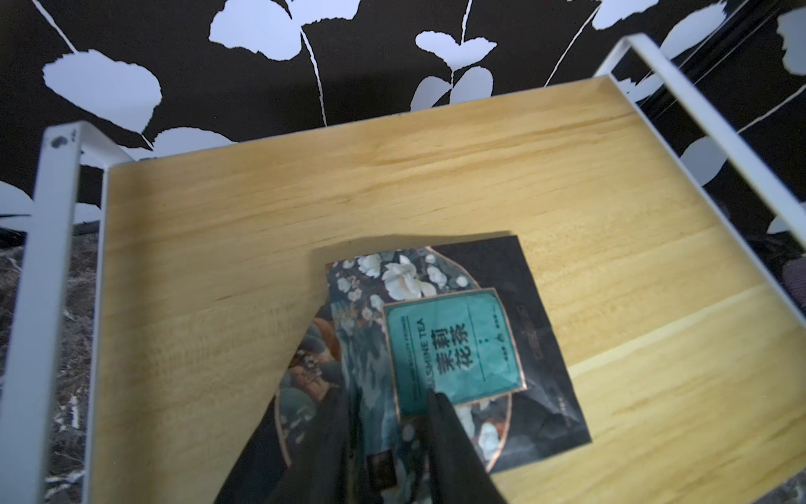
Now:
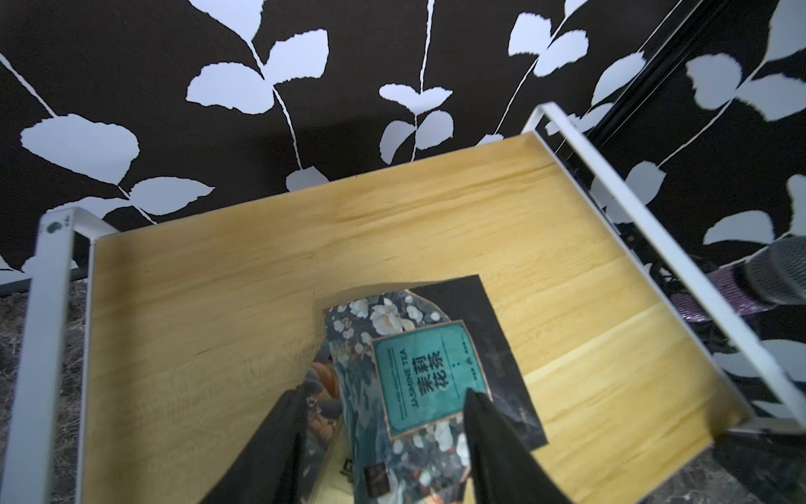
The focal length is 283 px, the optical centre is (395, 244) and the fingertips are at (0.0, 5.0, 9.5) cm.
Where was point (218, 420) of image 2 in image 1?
[242, 374]
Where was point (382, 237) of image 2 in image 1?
[428, 185]
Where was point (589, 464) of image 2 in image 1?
[675, 464]
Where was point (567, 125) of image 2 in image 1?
[661, 60]
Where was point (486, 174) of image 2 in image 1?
[552, 120]
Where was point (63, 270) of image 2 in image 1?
[67, 193]
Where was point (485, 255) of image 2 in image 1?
[550, 212]
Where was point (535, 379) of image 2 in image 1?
[609, 361]
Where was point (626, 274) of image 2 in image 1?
[723, 247]
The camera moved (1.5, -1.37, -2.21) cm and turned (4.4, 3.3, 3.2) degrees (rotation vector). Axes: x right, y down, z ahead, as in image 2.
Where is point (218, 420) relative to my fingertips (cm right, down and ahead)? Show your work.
Same point in image 1: (242, 374)
Lens distortion: small
Without the rotation = (242, 374) rotated by (-4.4, -3.3, -3.2) degrees = (222, 416)
Shift in x = 222 - 218 = 4 px, too small to triangulate
Depth ≈ 11.8 cm
Right of the camera ≈ -7.4 cm
Down from the camera ≈ 6.9 cm
Offset = (right, down, depth) - fingertips = (-7.4, 6.9, 11.8) - (0.0, 5.0, 9.5) = (-7.4, 1.9, 2.3) cm
Between the fingers? no
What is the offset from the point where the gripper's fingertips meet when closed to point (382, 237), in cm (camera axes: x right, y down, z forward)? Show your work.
Same point in image 1: (428, 185)
Lens distortion: small, but non-square pixels can throw off triangulation
Depth ≈ 16.5 cm
Right of the camera = (x - centre x) * depth / focal length = (382 - 395) * 16.5 / 283 = -0.8 cm
Down from the camera = (y - centre y) * depth / focal length = (237 - 244) * 16.5 / 283 = -0.4 cm
Offset = (right, down, depth) - fingertips = (-0.8, -0.4, 16.5) - (0.0, 5.0, 9.5) = (-0.8, -5.4, 7.0) cm
Between the fingers? no
